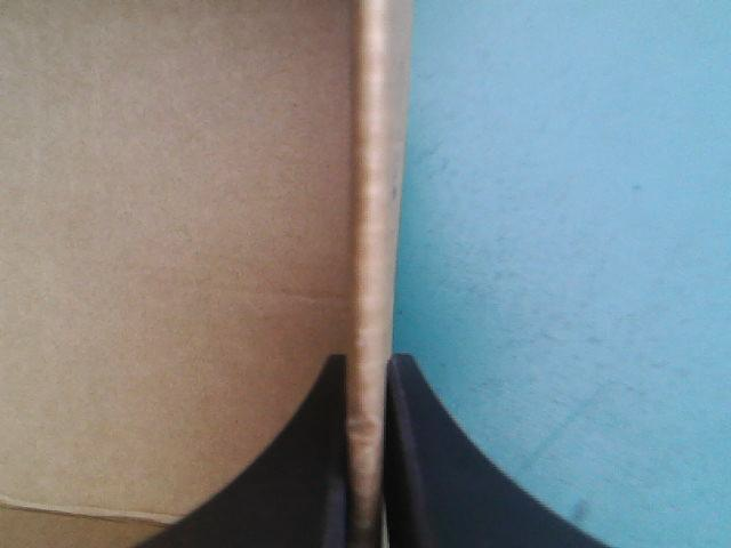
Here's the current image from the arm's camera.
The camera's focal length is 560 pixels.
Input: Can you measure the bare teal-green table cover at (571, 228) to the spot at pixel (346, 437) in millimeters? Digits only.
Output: 196
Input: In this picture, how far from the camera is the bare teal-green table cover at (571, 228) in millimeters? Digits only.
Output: 254
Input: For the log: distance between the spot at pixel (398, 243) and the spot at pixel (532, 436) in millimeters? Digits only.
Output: 106
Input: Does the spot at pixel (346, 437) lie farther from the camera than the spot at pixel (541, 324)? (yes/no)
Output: No.
